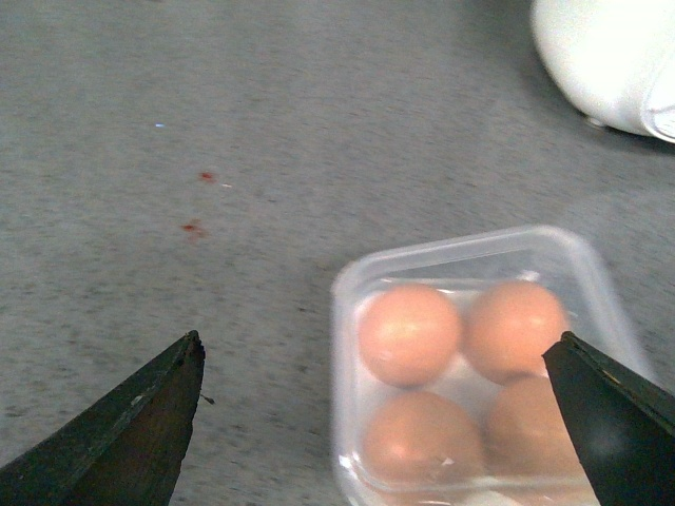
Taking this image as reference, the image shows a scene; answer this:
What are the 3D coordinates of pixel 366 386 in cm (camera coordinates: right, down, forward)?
(1.1, 4.6, 15.4)

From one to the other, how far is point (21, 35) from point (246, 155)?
28.6 centimetres

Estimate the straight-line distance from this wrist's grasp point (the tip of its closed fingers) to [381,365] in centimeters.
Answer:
5.9

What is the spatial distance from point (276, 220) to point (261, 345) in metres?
0.084

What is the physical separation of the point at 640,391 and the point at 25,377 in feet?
0.792

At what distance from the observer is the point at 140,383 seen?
3.11 inches

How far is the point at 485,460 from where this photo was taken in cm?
14.1

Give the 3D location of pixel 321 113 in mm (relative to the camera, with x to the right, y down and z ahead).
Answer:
(-12, -115, 331)

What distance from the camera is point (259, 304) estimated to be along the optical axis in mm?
227

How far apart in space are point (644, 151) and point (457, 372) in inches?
10.60

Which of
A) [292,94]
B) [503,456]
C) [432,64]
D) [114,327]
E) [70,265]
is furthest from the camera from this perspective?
[432,64]

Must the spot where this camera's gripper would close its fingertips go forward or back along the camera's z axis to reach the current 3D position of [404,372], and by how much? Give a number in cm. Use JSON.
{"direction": "forward", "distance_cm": 5.2}

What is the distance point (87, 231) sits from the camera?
0.254 meters

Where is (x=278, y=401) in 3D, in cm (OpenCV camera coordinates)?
(-2.7, 6.6, 19.7)

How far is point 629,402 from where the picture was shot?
0.076m

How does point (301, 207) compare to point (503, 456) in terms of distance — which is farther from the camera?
point (301, 207)

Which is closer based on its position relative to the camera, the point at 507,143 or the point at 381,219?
the point at 381,219

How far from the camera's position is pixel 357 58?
1.263ft

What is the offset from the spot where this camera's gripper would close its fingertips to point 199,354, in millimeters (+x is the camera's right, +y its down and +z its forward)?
(-41, 1, -2)

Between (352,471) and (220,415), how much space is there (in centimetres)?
7.4

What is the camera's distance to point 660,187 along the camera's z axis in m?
0.293

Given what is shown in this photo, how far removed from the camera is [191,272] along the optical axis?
0.238m

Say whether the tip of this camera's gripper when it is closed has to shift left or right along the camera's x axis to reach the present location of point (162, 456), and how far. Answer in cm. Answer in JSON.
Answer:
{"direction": "left", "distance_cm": 4.3}

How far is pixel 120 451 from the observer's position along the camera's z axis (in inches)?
2.66

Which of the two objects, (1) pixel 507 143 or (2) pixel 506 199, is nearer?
(2) pixel 506 199

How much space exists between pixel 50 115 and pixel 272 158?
0.182m

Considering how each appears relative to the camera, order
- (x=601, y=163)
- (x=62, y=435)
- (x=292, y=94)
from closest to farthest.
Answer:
(x=62, y=435) < (x=601, y=163) < (x=292, y=94)
